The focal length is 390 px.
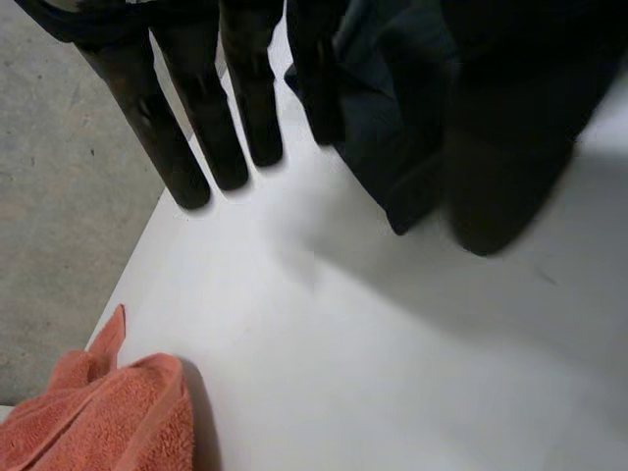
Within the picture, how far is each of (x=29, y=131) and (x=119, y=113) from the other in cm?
10.2

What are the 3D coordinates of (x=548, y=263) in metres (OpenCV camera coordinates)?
(0.070, 0.007, 0.115)

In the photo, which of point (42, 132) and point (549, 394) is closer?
point (549, 394)

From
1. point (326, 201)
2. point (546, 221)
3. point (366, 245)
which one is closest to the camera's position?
point (546, 221)

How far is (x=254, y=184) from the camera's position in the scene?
29.8cm

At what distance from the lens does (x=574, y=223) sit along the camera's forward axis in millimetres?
114

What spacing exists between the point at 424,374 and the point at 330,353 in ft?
0.158

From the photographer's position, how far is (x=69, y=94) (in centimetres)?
46.5

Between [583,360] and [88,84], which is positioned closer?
[583,360]

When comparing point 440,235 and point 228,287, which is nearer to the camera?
point 440,235

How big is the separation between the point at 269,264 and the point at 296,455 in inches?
4.27

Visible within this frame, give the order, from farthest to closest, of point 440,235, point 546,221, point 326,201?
point 326,201
point 440,235
point 546,221

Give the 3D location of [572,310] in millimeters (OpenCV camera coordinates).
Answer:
(71, 20, 105)

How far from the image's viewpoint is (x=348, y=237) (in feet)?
0.618

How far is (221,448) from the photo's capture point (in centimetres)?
19.9

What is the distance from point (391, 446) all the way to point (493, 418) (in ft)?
0.123

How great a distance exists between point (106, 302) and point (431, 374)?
542 millimetres

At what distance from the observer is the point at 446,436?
0.117m

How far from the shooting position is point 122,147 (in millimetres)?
508

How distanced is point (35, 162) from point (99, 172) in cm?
6.9

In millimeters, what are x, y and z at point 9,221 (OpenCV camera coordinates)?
(-376, -22, 469)

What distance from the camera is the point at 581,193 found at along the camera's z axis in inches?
4.58

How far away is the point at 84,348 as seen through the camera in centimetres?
55.2
